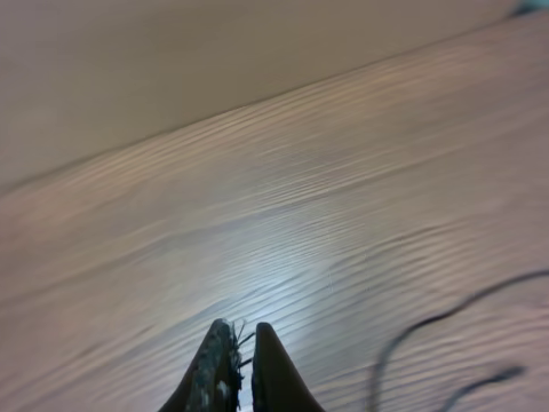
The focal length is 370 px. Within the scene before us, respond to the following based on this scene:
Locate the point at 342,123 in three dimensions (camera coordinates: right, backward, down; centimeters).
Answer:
(9.5, -52.8, -11.7)

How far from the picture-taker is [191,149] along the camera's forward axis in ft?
1.72

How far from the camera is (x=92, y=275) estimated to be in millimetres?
465

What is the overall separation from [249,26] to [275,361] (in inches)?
16.60

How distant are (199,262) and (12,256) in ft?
0.85

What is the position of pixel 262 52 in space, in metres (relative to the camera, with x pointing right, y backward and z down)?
(-0.015, -0.461, -0.192)

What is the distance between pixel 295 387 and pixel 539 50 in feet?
2.20

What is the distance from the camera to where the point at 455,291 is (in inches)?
17.46

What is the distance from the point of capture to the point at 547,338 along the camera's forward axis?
42.3 cm

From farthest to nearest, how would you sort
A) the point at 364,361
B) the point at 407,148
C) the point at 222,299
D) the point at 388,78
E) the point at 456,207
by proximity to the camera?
the point at 388,78, the point at 407,148, the point at 456,207, the point at 222,299, the point at 364,361

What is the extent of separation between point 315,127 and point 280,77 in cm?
8.5

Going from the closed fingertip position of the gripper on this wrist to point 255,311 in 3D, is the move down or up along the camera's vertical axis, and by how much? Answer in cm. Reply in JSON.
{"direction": "down", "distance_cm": 9.2}

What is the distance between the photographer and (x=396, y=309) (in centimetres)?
43.9

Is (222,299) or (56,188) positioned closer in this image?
(222,299)

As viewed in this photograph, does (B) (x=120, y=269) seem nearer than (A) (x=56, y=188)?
Yes

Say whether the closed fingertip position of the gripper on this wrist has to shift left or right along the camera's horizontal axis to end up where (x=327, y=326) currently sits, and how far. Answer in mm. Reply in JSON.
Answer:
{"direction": "right", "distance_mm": 67}

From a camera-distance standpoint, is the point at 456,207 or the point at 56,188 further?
the point at 56,188

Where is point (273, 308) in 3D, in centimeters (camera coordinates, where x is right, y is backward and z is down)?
(-0.1, -44.4, 12.2)

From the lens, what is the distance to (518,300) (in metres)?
0.44

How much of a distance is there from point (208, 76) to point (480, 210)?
381 mm

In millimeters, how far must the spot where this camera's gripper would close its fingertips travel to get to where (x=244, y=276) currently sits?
368

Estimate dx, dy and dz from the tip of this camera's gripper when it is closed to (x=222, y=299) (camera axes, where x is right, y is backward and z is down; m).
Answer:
(-0.058, -0.355, 0.079)

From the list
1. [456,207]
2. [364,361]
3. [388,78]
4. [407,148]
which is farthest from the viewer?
[388,78]

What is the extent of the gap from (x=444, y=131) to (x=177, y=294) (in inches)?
16.28

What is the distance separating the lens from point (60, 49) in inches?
14.08

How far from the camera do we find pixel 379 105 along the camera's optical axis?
1.755 feet

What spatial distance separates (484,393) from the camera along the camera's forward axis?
1.335ft
